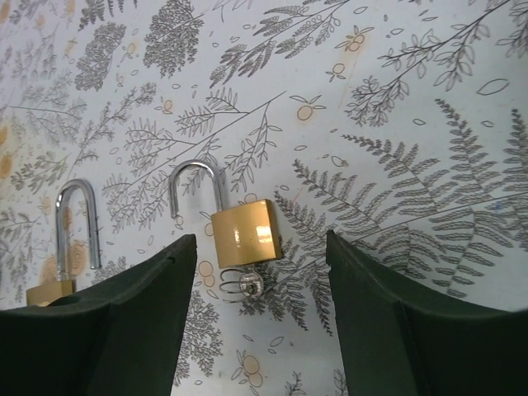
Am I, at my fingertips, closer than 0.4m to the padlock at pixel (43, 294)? yep
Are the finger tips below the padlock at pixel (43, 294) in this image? nope
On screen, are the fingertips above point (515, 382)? yep
